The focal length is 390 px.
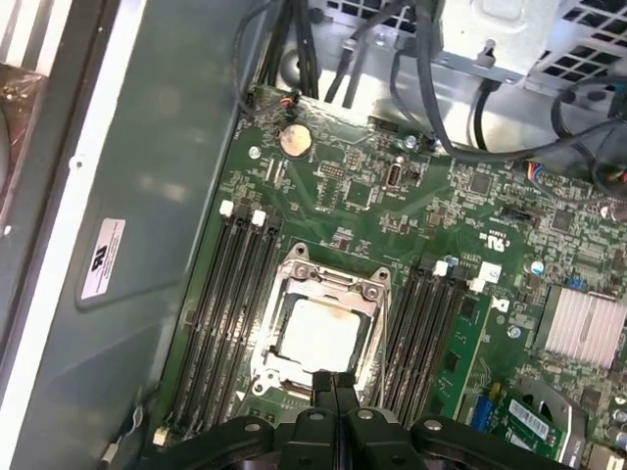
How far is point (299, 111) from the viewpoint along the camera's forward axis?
0.251 m

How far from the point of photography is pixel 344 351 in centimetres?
24.4

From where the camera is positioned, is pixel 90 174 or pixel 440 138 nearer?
pixel 90 174

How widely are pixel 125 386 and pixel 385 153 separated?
0.205m

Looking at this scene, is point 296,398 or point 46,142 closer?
point 46,142

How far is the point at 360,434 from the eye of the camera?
102 mm

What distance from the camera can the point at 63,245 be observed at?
0.103 metres

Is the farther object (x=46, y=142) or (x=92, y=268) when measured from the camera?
(x=92, y=268)

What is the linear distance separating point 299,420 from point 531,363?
205mm

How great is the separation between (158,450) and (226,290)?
11.6 cm

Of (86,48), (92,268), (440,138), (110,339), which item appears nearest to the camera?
(86,48)

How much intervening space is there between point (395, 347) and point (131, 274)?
0.536 feet

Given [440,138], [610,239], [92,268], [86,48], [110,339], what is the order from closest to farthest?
[86,48] → [92,268] → [110,339] → [440,138] → [610,239]

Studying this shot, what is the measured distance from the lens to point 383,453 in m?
0.091

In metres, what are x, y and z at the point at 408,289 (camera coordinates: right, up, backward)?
(0.061, -0.032, -0.247)

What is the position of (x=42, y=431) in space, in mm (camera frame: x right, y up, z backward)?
(-96, -69, -137)

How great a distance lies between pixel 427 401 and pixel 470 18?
214mm

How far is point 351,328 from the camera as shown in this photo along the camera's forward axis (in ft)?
0.799

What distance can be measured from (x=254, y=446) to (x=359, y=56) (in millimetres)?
249

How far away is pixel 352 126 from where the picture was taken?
0.251 m

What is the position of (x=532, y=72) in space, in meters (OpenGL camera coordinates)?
(0.148, 0.112, -0.258)

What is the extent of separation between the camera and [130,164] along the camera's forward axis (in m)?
0.140

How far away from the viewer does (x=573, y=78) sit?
0.252m
